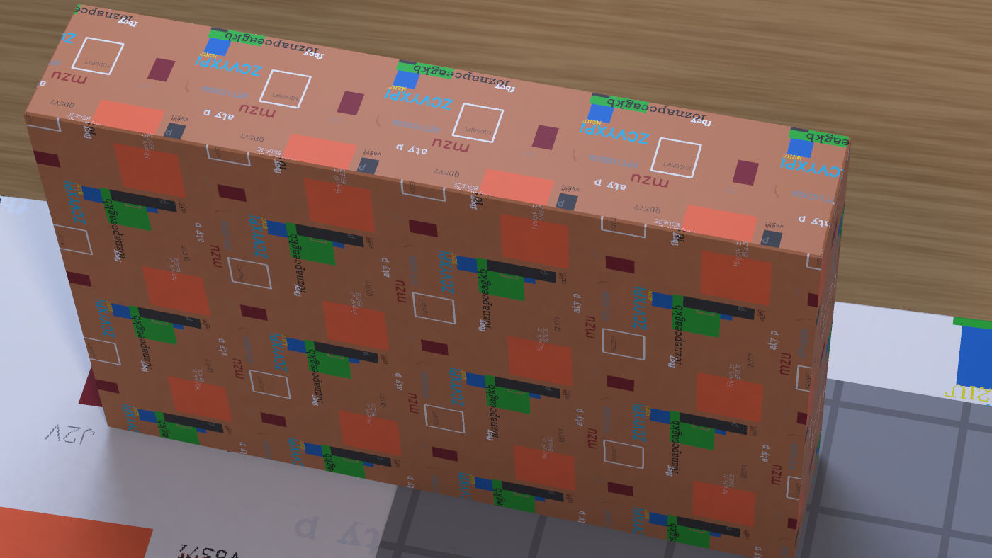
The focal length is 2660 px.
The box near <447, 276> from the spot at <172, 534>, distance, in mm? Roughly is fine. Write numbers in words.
One hundred ninety millimetres

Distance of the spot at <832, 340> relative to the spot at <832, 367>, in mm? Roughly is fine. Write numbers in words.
Fourteen millimetres

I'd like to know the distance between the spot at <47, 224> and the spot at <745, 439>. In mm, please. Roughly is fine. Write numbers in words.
Three hundred fifty-two millimetres

